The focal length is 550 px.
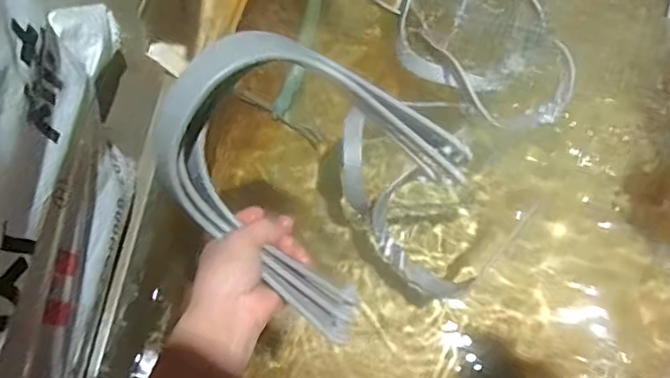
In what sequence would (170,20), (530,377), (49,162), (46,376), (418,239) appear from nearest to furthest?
(49,162)
(46,376)
(170,20)
(530,377)
(418,239)

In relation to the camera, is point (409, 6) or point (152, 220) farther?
point (409, 6)

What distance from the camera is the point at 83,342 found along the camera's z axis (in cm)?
51.4

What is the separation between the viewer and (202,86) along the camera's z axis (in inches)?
14.91

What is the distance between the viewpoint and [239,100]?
836mm

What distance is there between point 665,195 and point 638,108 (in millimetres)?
148

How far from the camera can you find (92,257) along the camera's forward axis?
1.644 feet

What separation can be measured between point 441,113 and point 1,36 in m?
0.586

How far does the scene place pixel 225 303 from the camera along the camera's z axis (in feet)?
1.265

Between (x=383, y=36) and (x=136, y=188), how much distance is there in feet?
1.530

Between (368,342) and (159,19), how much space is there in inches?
19.57

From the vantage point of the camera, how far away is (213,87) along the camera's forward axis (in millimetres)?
385

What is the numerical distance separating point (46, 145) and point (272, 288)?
0.184 meters

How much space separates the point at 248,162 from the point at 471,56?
0.357 metres

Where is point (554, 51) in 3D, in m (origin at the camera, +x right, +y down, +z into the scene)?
(0.304, -0.190, 0.768)

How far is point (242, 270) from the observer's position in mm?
402

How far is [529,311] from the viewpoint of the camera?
77.3 cm

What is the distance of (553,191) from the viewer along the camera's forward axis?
78.0 cm

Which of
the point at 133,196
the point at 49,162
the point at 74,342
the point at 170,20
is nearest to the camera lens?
the point at 49,162

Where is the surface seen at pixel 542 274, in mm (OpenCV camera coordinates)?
(292, 120, 779)

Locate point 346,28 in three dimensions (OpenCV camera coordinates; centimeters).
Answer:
(1.9, -25.0, 86.7)

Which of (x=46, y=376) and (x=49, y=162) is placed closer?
(x=49, y=162)

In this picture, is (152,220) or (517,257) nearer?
(152,220)
